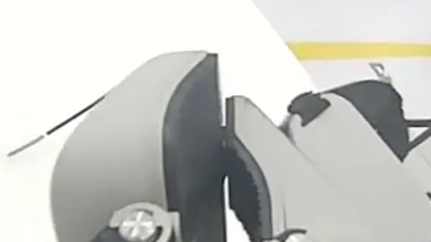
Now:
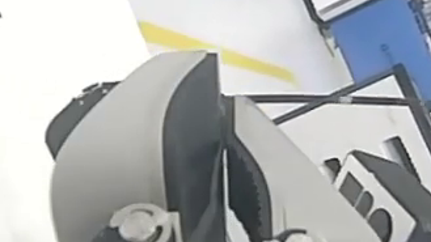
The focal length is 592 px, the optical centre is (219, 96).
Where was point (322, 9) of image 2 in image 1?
out of view
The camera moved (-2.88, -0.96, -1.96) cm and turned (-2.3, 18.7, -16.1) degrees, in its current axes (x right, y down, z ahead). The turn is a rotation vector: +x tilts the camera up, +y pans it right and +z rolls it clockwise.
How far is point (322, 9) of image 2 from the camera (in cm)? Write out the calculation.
Match in image 1: out of view, so can't triangulate
Estimated depth ≈ 409.5 cm
